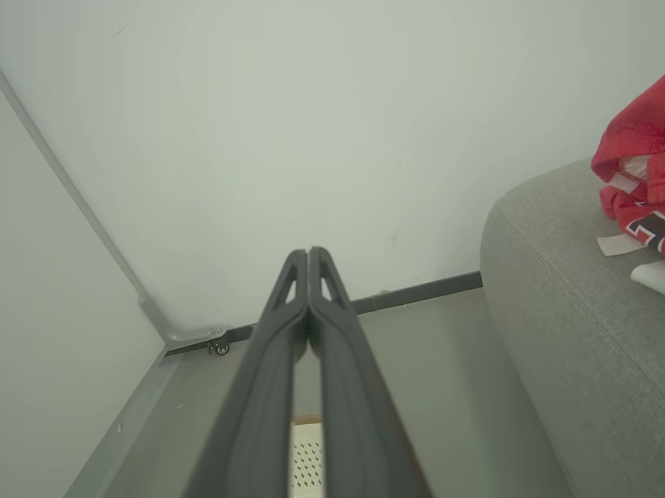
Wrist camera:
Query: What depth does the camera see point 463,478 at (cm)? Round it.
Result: 56 centimetres
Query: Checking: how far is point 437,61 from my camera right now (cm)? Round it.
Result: 72 centimetres
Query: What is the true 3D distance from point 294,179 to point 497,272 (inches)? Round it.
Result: 20 inches
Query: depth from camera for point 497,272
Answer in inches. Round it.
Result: 21 inches
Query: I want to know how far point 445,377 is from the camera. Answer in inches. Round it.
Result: 30 inches
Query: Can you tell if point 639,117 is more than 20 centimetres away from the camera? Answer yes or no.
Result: yes
